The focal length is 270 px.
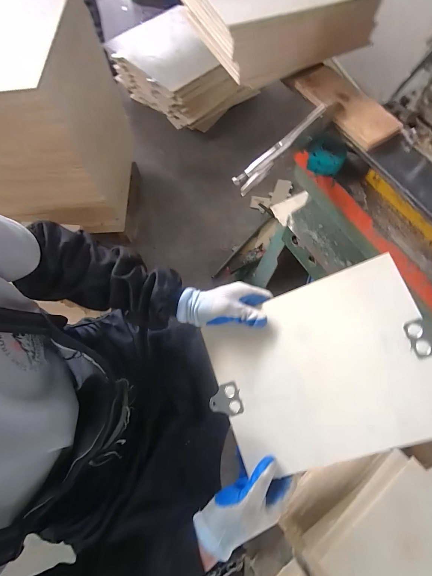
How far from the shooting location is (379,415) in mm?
326

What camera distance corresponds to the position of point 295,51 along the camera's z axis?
0.530 meters

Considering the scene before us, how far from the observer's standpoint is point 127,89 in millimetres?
1991

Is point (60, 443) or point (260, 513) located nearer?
point (60, 443)

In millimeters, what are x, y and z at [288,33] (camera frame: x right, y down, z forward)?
(131, -439, 494)

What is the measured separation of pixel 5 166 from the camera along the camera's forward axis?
1.057 m

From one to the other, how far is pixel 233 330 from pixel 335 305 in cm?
15.9

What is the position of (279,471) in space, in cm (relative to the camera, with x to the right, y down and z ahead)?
(9.3, 26.5, 35.6)

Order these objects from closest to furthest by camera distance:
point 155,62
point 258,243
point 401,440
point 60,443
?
point 60,443
point 401,440
point 258,243
point 155,62

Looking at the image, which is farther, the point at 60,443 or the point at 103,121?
the point at 103,121

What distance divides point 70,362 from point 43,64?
1668 mm

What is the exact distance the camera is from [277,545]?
911 millimetres

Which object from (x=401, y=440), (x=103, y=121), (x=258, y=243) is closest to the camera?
(x=401, y=440)

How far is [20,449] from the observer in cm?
23.5

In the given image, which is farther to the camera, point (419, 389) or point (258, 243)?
point (258, 243)

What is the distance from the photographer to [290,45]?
1.686 feet

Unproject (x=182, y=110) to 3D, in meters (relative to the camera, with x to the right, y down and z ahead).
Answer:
(-0.184, -1.025, 1.668)

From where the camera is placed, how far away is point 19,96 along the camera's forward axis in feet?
2.921

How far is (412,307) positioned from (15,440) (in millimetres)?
469

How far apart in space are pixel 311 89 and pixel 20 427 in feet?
2.178

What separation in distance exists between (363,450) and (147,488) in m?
0.404

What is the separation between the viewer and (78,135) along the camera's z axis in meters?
1.643

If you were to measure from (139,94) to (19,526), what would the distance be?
220.2cm
